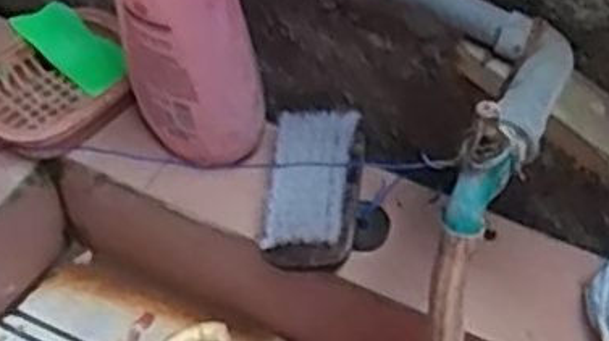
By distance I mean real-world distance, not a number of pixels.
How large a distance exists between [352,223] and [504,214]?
0.121 meters

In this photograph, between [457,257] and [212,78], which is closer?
[457,257]

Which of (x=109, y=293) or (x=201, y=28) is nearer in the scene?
(x=201, y=28)

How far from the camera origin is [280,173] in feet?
2.138

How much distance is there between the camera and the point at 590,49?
1.810 ft

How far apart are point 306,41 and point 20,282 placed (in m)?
0.292

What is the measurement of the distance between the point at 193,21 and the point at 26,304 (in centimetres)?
30.1

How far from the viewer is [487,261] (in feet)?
2.173

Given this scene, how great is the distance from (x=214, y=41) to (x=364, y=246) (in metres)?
0.175

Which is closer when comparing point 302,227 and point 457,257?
point 457,257

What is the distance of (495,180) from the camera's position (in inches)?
17.63

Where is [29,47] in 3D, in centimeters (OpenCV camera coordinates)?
(-21.3, -9.5, 74.8)

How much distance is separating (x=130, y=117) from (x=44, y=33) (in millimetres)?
93

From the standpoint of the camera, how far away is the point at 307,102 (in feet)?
2.344

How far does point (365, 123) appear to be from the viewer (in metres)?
0.692

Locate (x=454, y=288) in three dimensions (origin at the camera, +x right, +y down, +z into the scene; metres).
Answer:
(0.075, 0.059, 0.470)

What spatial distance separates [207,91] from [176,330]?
0.681 ft

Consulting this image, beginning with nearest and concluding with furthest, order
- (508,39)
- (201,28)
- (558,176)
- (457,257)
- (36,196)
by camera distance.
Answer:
(457,257) → (508,39) → (201,28) → (558,176) → (36,196)

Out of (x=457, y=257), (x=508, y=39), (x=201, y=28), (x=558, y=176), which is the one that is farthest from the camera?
(x=558, y=176)

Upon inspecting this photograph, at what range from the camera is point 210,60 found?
23.90 inches

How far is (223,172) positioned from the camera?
27.16 inches

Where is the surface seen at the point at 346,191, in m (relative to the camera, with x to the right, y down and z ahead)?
(0.028, 0.014, 0.638)

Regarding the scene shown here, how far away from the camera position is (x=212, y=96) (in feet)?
2.071
